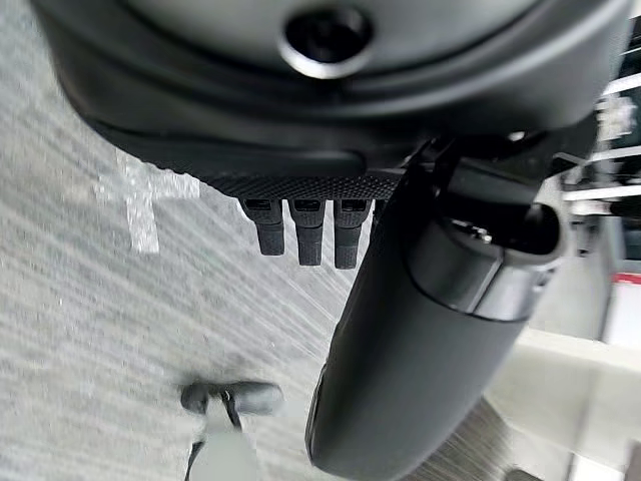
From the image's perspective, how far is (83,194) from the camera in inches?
18.43

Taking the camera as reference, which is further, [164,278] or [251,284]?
[251,284]

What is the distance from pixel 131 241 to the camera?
0.515 meters

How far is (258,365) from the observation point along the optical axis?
2.289 feet

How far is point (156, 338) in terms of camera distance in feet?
1.823

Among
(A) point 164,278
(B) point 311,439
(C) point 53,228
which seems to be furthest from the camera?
(A) point 164,278

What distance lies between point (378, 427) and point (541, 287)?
49mm

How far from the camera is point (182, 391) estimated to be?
1.949ft

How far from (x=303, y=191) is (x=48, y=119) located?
546 millimetres

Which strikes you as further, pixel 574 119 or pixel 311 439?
pixel 311 439

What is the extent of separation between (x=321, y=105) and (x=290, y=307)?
2.359 ft

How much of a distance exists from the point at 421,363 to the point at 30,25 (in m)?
0.648

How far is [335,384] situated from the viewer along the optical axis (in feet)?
0.257

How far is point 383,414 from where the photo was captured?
0.237 feet

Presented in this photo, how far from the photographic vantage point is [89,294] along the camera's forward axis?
1.594 ft

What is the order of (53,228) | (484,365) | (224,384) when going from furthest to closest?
(224,384) > (53,228) > (484,365)

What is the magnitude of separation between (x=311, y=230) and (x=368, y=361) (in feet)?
0.359

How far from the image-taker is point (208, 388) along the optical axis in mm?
624

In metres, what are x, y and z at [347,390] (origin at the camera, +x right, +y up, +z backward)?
(0.003, -0.034, -0.075)

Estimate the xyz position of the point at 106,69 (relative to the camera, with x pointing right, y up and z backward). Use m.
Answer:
(-0.035, 0.028, -0.046)

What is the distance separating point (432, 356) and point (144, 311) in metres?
0.599

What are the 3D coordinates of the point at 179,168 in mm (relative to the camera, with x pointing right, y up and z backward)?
(-34, 19, -68)

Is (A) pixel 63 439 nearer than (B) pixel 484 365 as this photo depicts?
No
